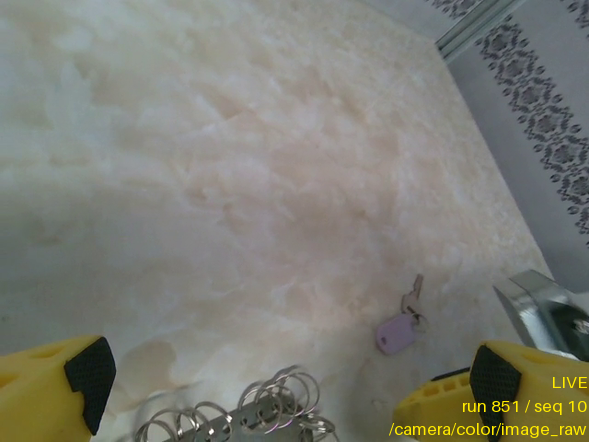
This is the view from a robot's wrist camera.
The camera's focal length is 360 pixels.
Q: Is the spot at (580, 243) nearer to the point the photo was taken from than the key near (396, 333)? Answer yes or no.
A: No
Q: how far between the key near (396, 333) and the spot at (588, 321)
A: Approximately 14.3 centimetres
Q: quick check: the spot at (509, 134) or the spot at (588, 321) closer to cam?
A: The spot at (588, 321)
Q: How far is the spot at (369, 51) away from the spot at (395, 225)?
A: Approximately 26.8 centimetres
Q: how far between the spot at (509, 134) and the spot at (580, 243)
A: Approximately 21.9 centimetres
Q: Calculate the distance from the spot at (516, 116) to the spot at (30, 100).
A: Approximately 72.2 centimetres
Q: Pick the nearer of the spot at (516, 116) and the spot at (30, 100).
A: The spot at (30, 100)
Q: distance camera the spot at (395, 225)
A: Approximately 34.6 centimetres
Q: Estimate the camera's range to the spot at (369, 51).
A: Approximately 48.0 centimetres
